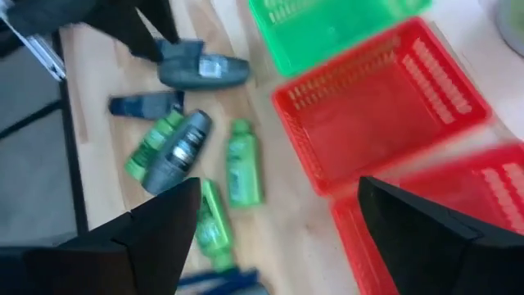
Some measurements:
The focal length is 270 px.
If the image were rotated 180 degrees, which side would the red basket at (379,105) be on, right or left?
left
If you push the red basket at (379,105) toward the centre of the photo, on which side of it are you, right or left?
right
